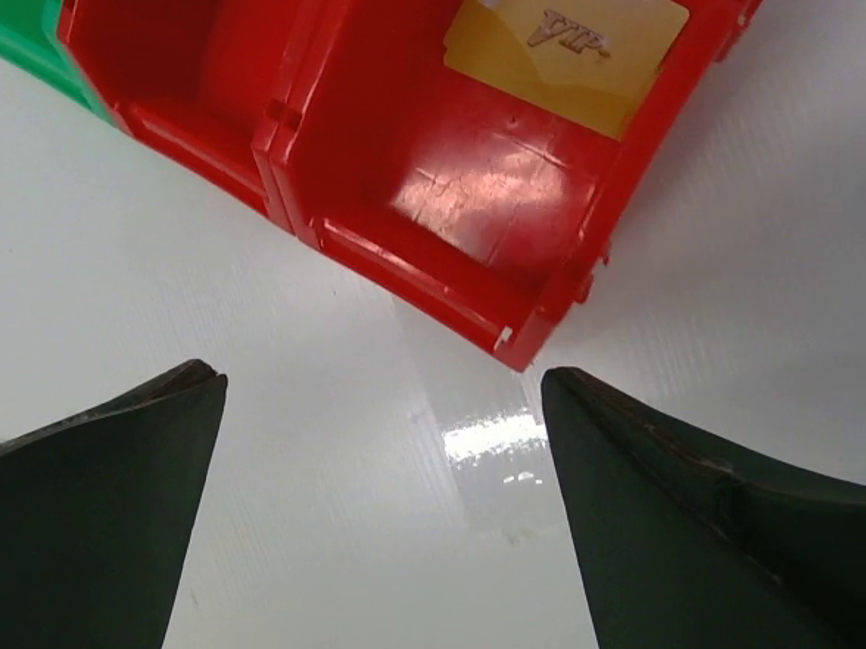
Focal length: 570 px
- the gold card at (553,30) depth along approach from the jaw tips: 6 inches.
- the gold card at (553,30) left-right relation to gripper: Right.
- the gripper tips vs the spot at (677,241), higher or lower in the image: Lower.
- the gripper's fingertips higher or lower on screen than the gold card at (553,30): Lower.
